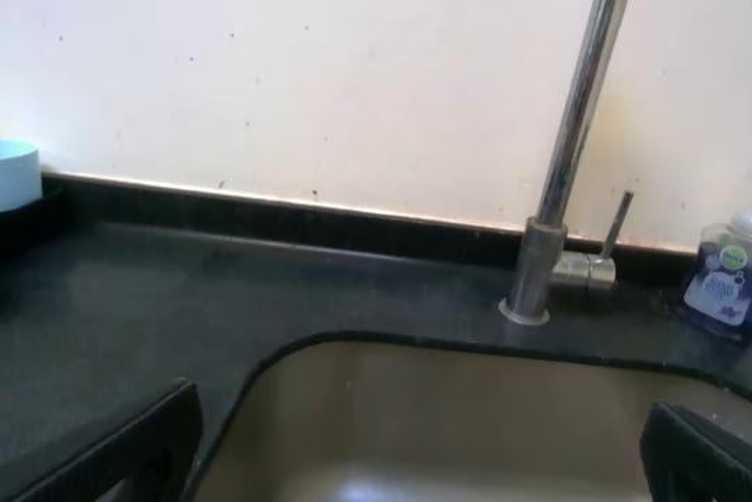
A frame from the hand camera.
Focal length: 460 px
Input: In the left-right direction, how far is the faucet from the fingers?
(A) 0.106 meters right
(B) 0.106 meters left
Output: (A) 0.106 meters right
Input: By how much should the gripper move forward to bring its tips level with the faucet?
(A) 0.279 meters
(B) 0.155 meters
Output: (A) 0.279 meters
